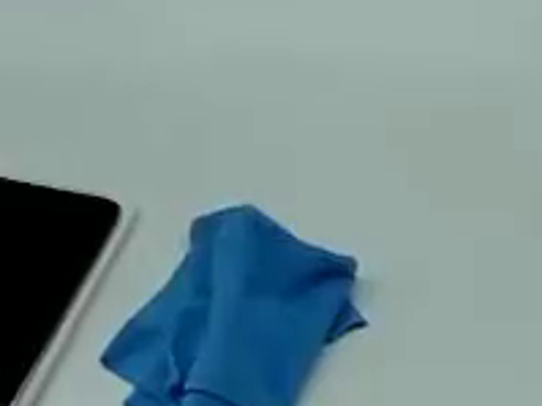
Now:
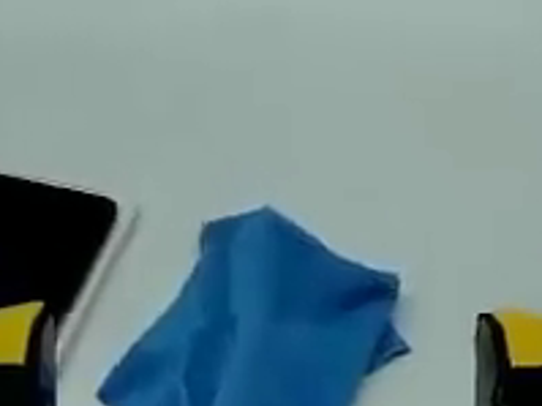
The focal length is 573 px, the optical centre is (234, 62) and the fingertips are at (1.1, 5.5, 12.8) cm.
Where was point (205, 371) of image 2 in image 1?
[189, 341]
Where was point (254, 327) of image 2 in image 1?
[230, 304]
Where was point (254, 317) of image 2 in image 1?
[231, 295]
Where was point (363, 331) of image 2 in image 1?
[323, 306]
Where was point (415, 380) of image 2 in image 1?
[371, 348]
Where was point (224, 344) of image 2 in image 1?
[205, 318]
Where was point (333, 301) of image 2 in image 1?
[298, 281]
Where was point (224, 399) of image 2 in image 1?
[203, 362]
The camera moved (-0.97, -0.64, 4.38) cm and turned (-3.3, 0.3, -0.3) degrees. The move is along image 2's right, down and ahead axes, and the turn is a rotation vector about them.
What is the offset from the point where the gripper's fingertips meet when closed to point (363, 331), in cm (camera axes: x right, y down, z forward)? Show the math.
In image 1: (323, 306)
Lens distortion: too large to triangulate
Estimated depth ≈ 18.2 cm
Right of the camera ≈ 4.5 cm
Down from the camera ≈ 9.4 cm
From the fingertips = (right, down, depth) - fingertips = (4.5, 9.4, 18.2) - (1.1, 5.5, 12.8) = (3.4, 3.9, 5.4) cm
Between the fingers? no
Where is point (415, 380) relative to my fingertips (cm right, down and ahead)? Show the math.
In image 1: (371, 348)
Lens distortion: too large to triangulate
Estimated depth ≈ 17.4 cm
Right of the camera ≈ 6.4 cm
Down from the camera ≈ 11.3 cm
From the fingertips = (right, down, depth) - fingertips = (6.4, 11.3, 17.4) - (1.1, 5.5, 12.8) = (5.3, 5.8, 4.6) cm
Between the fingers? no
